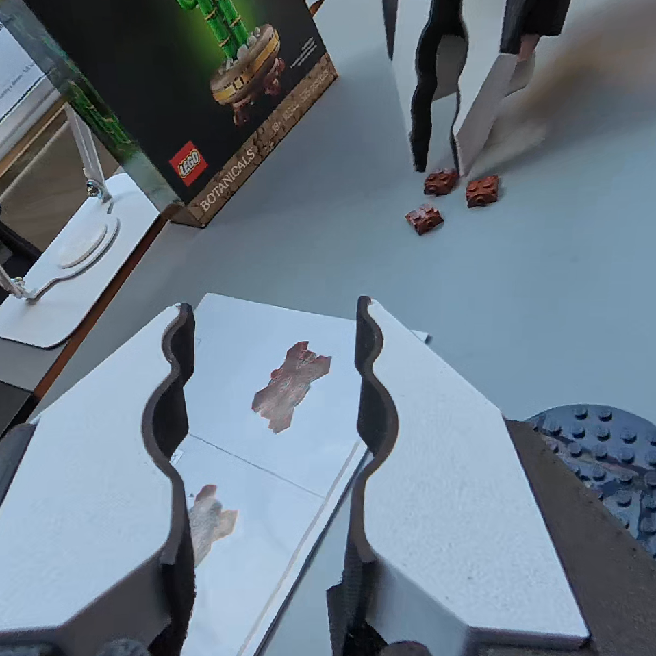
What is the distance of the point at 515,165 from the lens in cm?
32.9

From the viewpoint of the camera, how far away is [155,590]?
0.067 metres

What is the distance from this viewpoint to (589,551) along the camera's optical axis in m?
0.074

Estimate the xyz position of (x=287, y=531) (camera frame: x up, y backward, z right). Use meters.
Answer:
(-0.093, -0.242, -0.021)

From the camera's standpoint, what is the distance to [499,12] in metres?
0.289

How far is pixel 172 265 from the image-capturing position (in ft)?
1.434

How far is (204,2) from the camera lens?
398mm

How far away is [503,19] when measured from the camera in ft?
0.945

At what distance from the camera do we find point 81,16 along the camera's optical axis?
342 mm

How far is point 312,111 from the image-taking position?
491 mm
